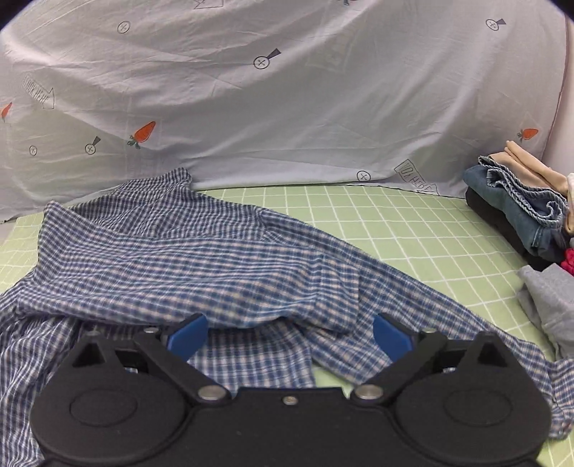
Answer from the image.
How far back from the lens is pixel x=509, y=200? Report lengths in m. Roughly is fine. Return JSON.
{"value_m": 0.31}

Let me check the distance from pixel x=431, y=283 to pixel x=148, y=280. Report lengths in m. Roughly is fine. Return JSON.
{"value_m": 0.32}

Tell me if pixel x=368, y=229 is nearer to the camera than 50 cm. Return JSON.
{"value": true}

